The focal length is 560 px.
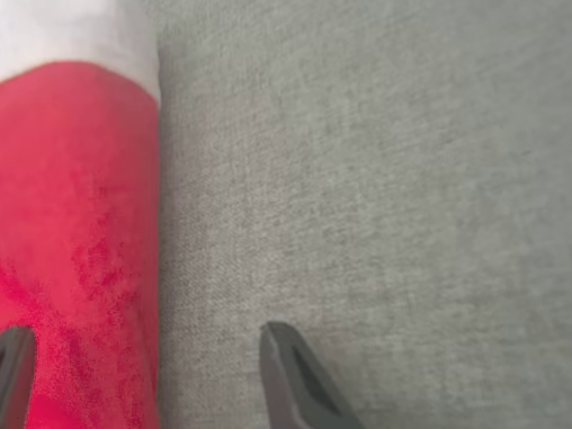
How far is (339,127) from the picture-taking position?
134 mm

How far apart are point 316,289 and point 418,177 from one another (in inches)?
1.15

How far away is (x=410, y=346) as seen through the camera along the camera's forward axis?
10.7cm

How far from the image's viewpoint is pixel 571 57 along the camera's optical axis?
0.386 ft

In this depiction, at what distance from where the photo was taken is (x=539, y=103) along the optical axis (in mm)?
116

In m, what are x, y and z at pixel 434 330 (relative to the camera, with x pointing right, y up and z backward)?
(0.026, -0.021, -0.106)

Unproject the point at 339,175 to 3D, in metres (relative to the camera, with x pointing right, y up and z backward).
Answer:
(0.011, 0.008, -0.129)

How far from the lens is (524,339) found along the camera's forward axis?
0.100 meters

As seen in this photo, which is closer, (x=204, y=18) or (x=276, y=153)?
(x=276, y=153)

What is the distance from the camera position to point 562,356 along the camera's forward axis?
9.7 centimetres

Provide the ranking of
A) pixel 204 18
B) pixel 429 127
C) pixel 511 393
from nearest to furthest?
pixel 511 393
pixel 429 127
pixel 204 18

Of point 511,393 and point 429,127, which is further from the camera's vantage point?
point 429,127

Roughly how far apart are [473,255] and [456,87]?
3.6cm

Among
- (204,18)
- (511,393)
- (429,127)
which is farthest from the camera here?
(204,18)

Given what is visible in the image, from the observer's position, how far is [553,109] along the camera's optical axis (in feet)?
0.376

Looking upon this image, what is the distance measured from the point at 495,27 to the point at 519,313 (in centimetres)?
5.9

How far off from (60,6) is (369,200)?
84 mm

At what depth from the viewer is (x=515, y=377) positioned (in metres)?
0.098

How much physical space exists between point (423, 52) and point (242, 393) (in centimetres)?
8.2

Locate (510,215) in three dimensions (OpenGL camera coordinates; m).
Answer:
(0.038, -0.001, -0.110)

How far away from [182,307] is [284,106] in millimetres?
55

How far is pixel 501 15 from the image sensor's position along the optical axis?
12.8 centimetres
